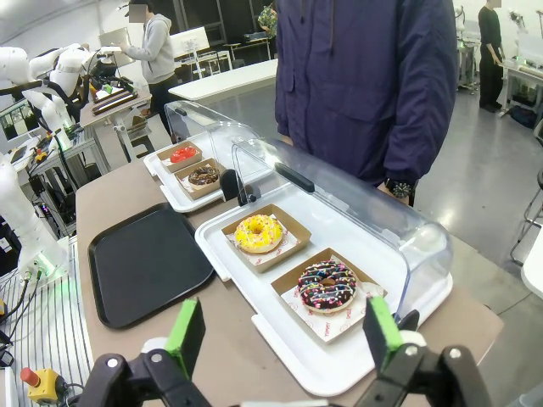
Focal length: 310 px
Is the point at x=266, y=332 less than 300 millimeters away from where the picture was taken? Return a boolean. false
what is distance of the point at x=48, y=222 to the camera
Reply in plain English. Maybe 2042 millimeters.
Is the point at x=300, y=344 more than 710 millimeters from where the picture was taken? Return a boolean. false
